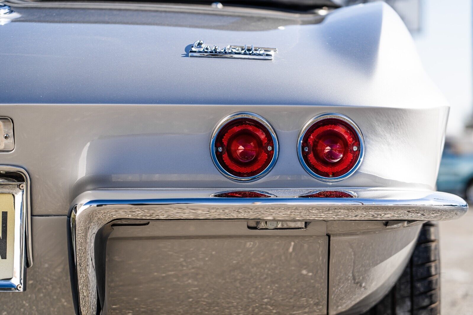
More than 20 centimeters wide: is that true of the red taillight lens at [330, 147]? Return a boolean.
false

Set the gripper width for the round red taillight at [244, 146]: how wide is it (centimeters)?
I'd estimate 12.7 centimeters.

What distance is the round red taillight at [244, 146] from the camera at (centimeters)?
122.3 centimeters or so.

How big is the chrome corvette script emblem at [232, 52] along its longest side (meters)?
0.170 meters or so.

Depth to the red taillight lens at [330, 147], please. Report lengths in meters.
Roughly 1.234 meters.

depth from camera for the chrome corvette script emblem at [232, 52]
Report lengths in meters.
Somewhere near 1.305 meters.

